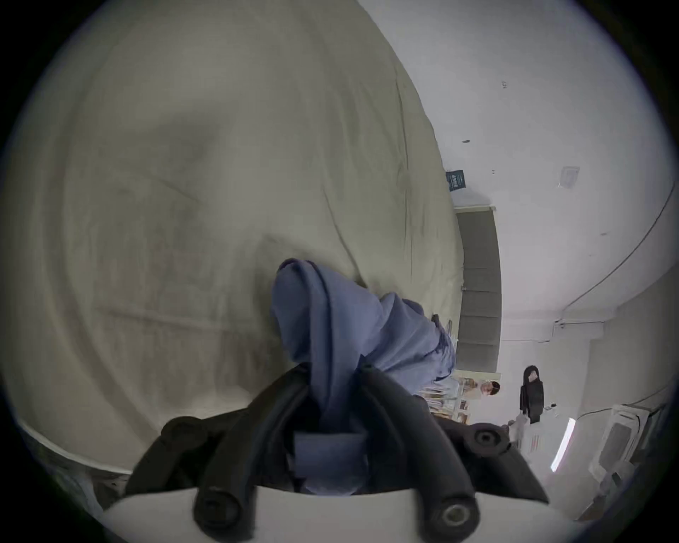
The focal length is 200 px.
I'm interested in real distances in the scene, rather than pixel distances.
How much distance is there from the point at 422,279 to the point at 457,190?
49.49 inches

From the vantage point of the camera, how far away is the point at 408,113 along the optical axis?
35.6 centimetres

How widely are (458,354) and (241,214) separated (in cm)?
126.3

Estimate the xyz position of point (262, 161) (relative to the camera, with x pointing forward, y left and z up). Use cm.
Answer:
(9.2, 4.1, 5.9)

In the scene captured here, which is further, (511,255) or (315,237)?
(511,255)

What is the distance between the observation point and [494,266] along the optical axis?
1.04 m

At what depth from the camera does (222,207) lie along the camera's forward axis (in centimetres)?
7.8

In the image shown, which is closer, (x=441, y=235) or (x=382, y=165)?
(x=382, y=165)

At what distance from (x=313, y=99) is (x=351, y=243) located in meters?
0.12

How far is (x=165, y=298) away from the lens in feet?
0.20

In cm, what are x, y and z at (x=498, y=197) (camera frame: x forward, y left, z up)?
(111.2, -116.9, 55.8)

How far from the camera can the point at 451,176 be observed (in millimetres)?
1118

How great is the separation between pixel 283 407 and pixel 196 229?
0.08 metres

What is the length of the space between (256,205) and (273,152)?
0.03m

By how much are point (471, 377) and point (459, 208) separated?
1192 millimetres

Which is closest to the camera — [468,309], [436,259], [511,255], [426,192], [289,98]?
[289,98]

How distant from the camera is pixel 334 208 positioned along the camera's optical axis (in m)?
0.14

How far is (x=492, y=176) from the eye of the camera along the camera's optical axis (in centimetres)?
98.0

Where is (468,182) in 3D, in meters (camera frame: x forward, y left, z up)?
(1.115, -0.885, 0.619)

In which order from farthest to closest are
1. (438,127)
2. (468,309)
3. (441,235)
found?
(468,309), (438,127), (441,235)

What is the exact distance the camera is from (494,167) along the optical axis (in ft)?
2.98

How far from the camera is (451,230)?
84.8cm

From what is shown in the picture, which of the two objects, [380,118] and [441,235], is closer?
[380,118]
